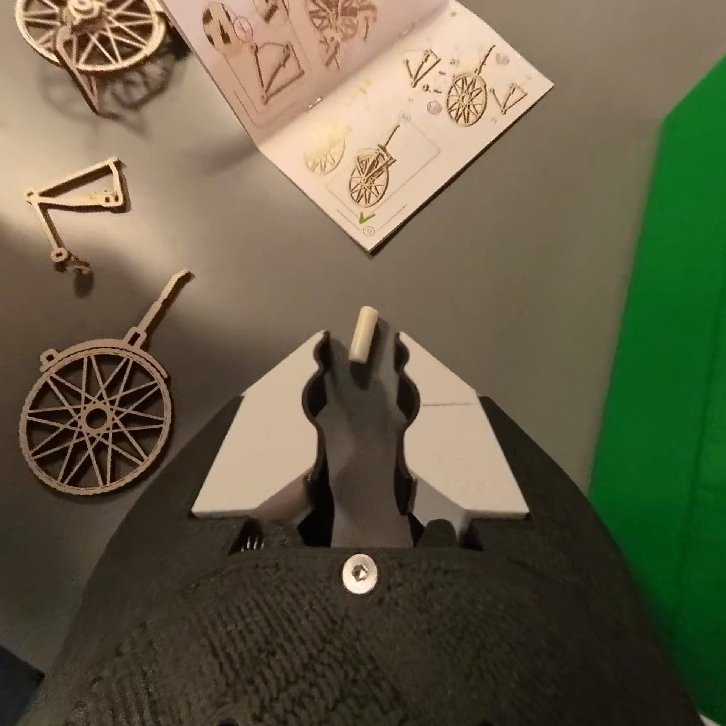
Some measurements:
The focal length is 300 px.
Input: How far away does the part-built wheel assembly at (90,39) sit from the point where this was shot?
Output: 16.2 cm
Input: Range to the flat spoked wooden wheel at (96,422)?
Output: 14.3 cm
Input: Tell which is farther away: the short white peg at (363,338) or the open instruction booklet at (353,98).
Output: the open instruction booklet
Input: Tell me how far into the scene the green bin at (675,314) sits, measured from the camera.
Output: 13.3 cm
Input: Could you check if the spot at (703,131) is closer to the camera than 33 cm?
Output: yes
Input: The spot at (506,361) or the spot at (462,446), farther from camera?
Output: the spot at (506,361)
Input: Please identify which of the spot at (649,392) and the spot at (546,362) is nearest the camera.
Output: the spot at (649,392)
